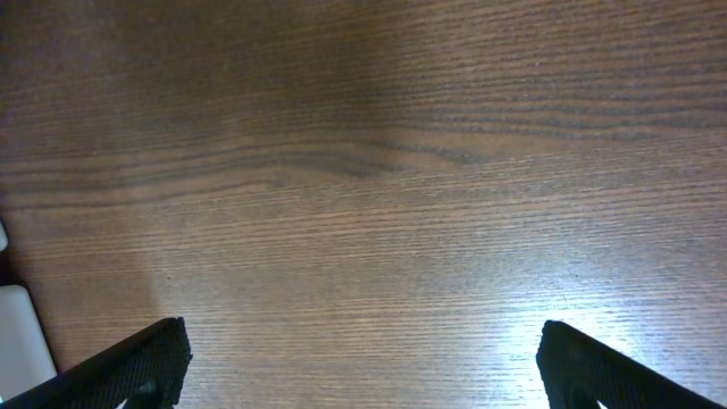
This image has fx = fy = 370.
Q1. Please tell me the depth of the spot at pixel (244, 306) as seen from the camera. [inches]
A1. 8.1

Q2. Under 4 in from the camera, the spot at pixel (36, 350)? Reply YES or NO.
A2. NO.

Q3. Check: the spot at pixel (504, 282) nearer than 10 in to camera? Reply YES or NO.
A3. YES.

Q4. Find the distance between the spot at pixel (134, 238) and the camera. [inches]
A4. 8.2

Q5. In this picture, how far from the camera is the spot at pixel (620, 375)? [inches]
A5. 2.6

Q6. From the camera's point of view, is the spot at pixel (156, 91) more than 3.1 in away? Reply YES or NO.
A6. YES.

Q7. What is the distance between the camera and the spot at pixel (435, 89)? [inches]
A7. 6.8

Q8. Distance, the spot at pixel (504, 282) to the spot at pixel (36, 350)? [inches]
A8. 10.8

